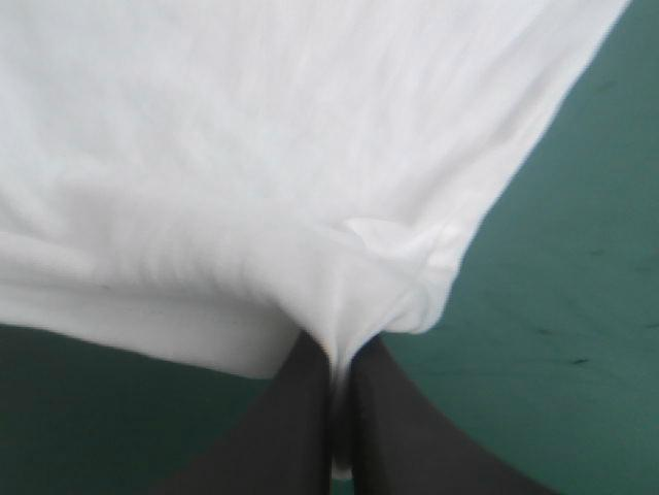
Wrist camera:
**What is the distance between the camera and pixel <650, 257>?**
Close to 0.19 m.

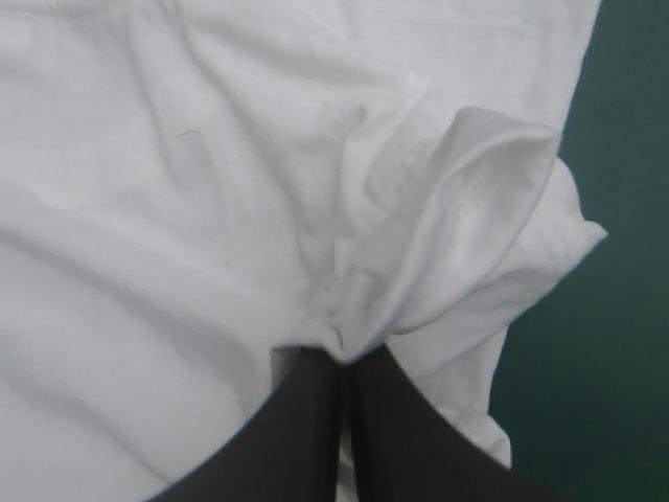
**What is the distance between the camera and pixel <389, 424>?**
Close to 0.08 m.

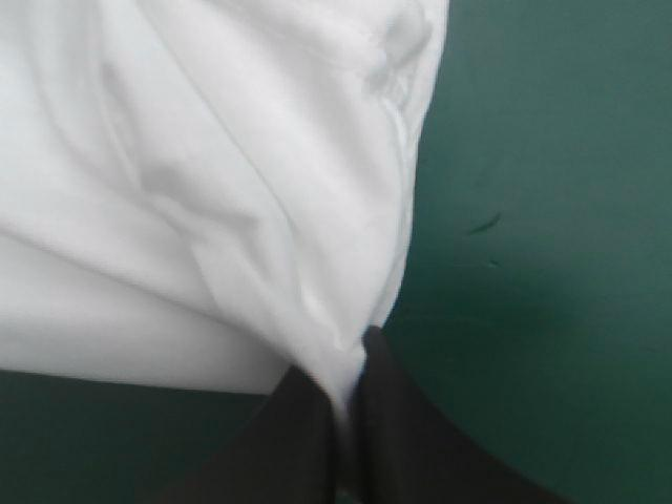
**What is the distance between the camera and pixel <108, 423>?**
Close to 0.15 m.

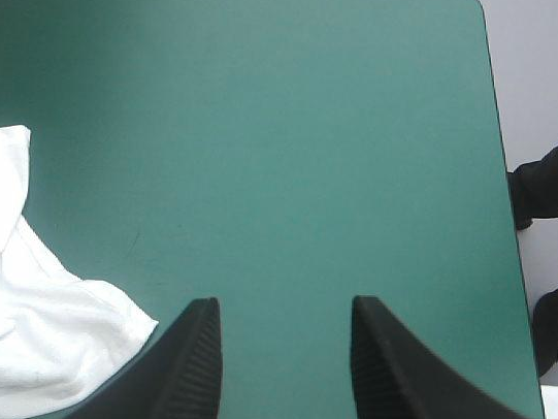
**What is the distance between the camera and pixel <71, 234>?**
Close to 0.44 m.

